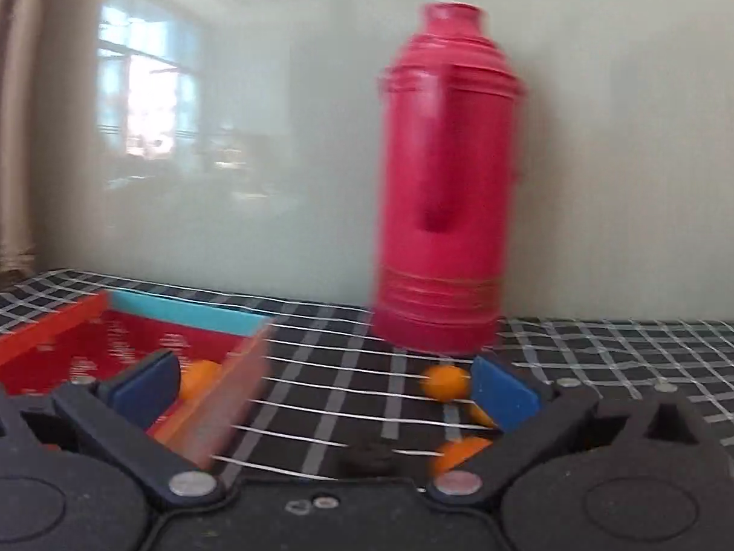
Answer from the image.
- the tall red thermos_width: 13.3 cm
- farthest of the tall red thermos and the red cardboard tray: The tall red thermos
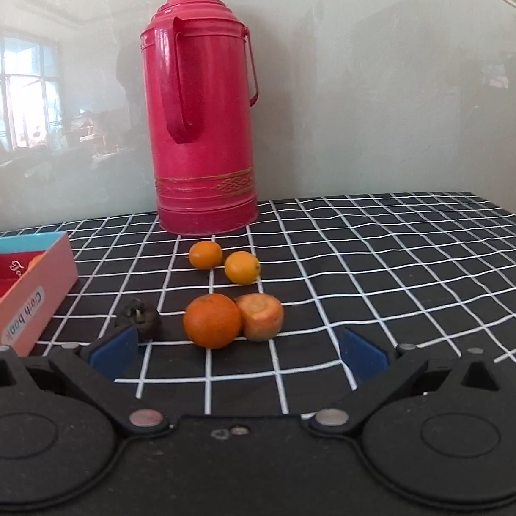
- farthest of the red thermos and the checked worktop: The red thermos
